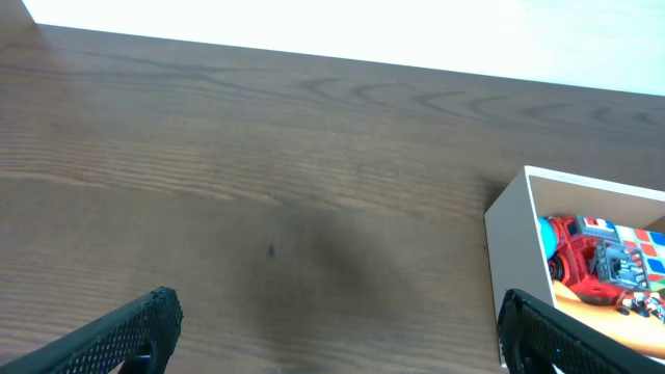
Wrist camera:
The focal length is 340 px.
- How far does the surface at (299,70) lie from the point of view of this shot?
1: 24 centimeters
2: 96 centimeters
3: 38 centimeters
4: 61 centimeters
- 4
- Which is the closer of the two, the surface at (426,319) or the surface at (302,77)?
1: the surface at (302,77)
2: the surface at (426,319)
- 2
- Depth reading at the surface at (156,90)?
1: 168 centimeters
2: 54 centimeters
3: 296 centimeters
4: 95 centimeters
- 2
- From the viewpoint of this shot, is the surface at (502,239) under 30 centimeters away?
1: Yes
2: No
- 2
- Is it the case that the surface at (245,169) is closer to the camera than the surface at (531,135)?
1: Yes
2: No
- 1
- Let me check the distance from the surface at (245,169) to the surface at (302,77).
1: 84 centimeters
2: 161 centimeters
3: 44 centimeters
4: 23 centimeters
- 4
